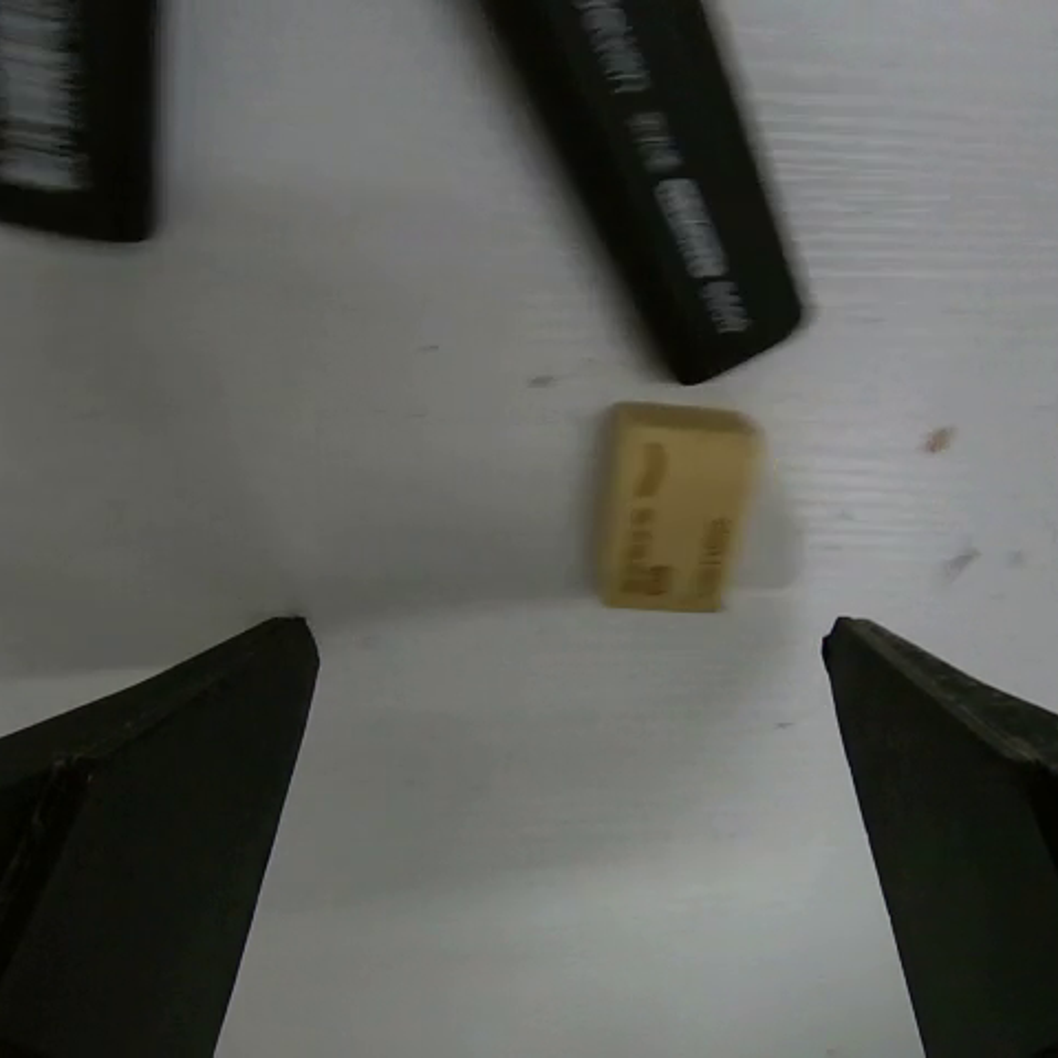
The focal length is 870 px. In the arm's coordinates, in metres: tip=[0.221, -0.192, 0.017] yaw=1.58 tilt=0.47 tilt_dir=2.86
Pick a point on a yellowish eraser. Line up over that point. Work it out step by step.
Yellowish eraser: at (682, 463)
Where the gripper would land: (565, 617)
Gap right in the image ≈ 0.017 m
Gap up in the image ≈ 0.032 m
Image right, in the arm's axes = (cos(yaw), sin(yaw)) = (cos(1.58), sin(1.58)) = (-0.009, 1.000)
Image up, in the arm's axes = (-sin(yaw), cos(yaw)) = (-1.000, -0.009)
Move = gap right * image right + gap up * image up = 0.017 * (-0.009, 1.000) + 0.032 * (-1.000, -0.009) = (-0.032, 0.017) m
New position = tip + move = (0.221, -0.192) + (-0.032, 0.017) = (0.189, -0.175) m
Distance to move = sqrt((-0.032)^2 + 0.017^2) = 0.036 m
Lined up to begin with (within 0.02 m)? 0.036 >= 0.02, so no
